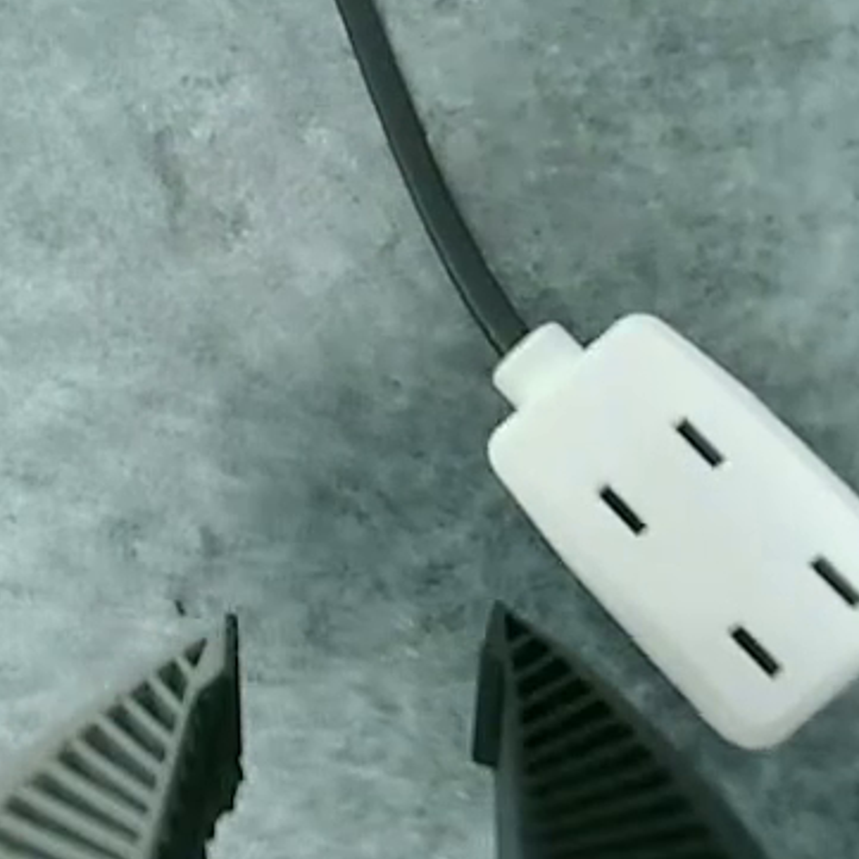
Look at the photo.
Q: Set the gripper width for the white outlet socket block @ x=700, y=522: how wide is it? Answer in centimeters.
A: Somewhere near 2.9 centimeters.
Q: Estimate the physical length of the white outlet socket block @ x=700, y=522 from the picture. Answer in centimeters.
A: Estimated 5.4 centimeters.
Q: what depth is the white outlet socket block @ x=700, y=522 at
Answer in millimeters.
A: Looks like 124 millimeters.
